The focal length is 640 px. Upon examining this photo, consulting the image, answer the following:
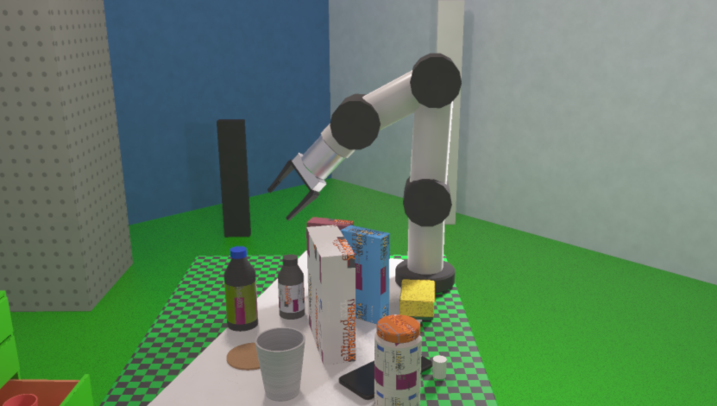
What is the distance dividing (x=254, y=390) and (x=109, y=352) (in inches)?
69.10

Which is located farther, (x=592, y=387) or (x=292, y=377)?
(x=592, y=387)

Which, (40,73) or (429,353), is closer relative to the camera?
(429,353)

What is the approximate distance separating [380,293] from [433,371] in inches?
8.02

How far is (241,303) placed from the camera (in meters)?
1.203

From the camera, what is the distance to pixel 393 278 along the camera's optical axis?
4.770 feet

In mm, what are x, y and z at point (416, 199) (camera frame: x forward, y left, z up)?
(1324, -119, 8)

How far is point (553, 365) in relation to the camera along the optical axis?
2.444m

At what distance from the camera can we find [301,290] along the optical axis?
125.9 centimetres

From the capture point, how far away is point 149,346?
1171 millimetres

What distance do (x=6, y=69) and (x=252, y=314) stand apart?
77.58 inches

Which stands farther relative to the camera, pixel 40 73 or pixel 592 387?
pixel 40 73

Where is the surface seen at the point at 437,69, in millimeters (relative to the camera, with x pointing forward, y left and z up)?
(1245, -153, 258)

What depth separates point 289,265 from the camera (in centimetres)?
124.3

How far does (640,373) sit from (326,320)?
1766 mm

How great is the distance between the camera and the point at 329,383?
3.438 feet

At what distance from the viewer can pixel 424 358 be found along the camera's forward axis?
1106 millimetres

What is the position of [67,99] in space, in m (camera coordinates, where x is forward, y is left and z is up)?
(2.670, 1.205, 0.427)

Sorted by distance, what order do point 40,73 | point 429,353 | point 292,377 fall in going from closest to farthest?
point 292,377
point 429,353
point 40,73

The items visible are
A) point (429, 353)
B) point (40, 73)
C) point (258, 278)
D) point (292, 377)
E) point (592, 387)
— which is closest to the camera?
point (292, 377)

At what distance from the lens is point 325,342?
1.090 metres

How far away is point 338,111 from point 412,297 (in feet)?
1.301

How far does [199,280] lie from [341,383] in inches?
21.36
